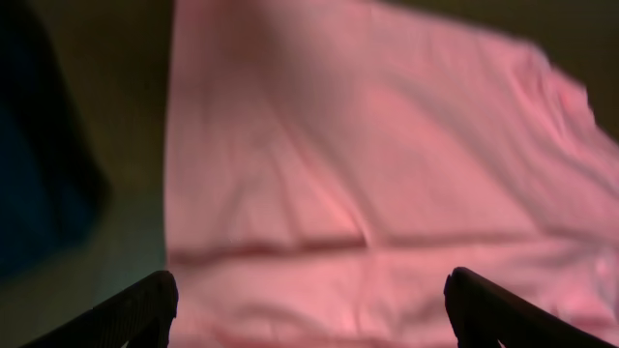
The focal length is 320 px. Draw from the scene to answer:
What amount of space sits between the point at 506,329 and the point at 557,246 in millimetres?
326

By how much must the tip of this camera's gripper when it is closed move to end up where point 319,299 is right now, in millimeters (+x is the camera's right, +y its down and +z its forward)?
(6, 62, 145)

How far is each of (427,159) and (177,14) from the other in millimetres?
224

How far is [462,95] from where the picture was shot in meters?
0.28

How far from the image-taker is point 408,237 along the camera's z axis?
0.868ft

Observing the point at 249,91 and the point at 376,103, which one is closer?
the point at 249,91

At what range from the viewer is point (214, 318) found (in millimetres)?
217

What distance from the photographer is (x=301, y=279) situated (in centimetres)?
23.7

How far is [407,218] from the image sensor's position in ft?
0.87

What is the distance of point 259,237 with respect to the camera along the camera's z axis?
22.8 centimetres

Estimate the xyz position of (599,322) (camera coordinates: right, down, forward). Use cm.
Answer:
(30.3, 15.7, 33.0)

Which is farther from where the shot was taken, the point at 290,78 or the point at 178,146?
the point at 290,78

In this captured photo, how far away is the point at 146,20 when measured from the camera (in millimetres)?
209

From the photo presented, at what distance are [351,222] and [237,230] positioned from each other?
8.8 centimetres

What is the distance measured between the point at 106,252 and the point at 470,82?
0.32m

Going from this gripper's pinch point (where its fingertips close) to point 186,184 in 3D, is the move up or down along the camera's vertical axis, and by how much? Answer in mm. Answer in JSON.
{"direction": "up", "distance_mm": 27}

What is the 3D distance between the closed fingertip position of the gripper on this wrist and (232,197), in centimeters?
14.0

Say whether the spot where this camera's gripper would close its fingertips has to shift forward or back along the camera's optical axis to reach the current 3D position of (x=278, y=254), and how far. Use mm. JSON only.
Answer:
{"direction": "forward", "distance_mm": 136}

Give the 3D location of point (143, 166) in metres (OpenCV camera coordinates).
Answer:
(-0.111, -0.005, 0.206)

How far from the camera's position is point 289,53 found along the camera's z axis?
9.37 inches

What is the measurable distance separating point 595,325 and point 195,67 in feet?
1.51

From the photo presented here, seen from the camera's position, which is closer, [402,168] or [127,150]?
[127,150]

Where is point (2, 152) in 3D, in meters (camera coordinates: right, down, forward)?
(-0.183, -0.013, 0.184)

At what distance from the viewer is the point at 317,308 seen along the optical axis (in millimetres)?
240

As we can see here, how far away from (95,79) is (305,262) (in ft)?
0.62
